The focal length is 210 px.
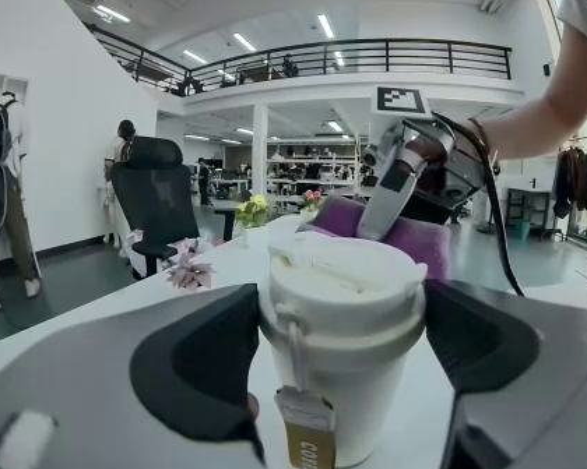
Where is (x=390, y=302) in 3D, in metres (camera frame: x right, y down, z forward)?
(0.032, 0.024, 0.068)

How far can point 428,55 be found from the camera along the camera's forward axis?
258.9 centimetres

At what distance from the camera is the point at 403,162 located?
168 mm

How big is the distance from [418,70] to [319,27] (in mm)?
4090

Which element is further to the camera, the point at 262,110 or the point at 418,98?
the point at 262,110

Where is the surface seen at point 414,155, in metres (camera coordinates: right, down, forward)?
(0.113, -0.072, 0.168)

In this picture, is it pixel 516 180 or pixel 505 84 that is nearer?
pixel 505 84

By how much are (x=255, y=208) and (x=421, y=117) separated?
53.8 cm

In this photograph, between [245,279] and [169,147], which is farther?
[169,147]

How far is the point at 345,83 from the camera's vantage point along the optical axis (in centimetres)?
316.1

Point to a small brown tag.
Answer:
(306, 436)

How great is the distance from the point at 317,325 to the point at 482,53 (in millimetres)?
5340

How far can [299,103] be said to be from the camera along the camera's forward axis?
153.18 inches

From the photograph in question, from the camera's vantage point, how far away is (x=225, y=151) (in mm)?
7930

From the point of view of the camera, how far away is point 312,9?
3.76 meters

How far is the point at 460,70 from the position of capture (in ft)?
8.03

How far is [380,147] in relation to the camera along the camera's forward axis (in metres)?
0.21

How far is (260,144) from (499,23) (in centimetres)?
603.0
